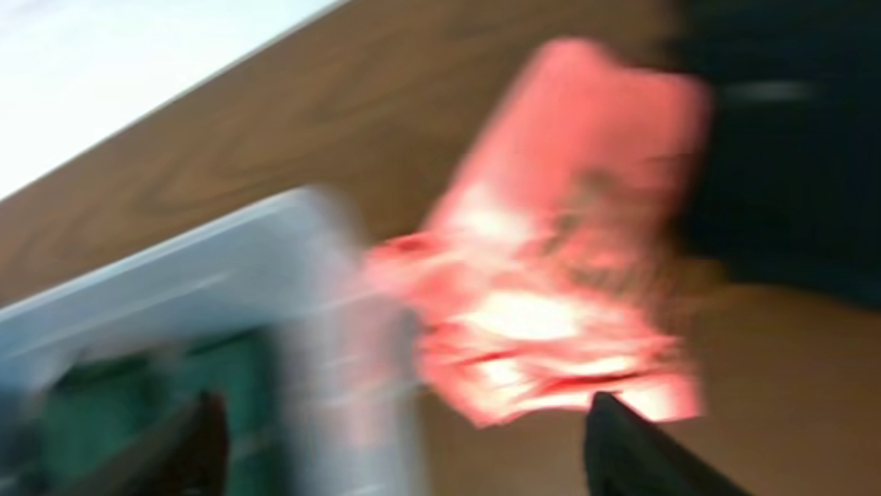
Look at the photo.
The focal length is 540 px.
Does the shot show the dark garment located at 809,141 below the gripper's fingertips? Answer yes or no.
no
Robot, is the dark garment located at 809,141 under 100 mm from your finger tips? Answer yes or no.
no
